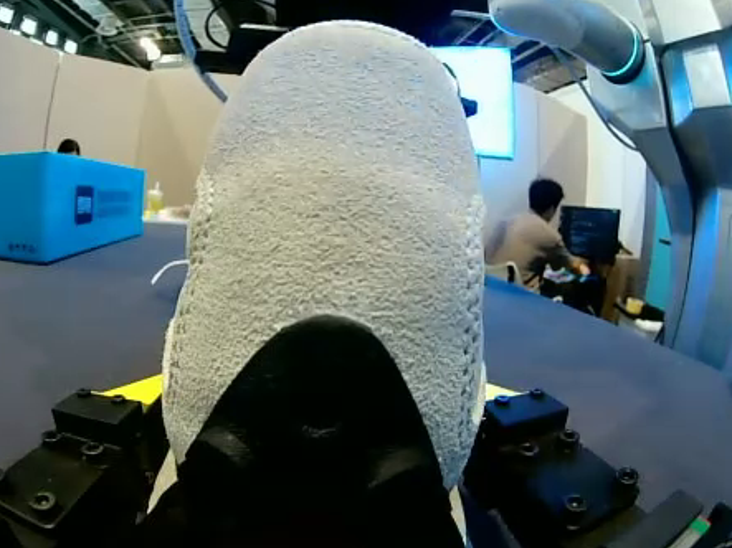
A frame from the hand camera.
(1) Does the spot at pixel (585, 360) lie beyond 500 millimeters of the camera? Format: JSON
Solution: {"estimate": false}
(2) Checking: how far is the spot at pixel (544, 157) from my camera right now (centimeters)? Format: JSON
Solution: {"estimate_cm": 233.1}
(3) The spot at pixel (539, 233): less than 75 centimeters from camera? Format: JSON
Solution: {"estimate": false}
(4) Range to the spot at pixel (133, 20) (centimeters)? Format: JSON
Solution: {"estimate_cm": 369.2}
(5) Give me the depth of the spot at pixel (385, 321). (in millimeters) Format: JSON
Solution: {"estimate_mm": 65}
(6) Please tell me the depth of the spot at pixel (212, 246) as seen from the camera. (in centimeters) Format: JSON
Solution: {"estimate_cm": 6.9}
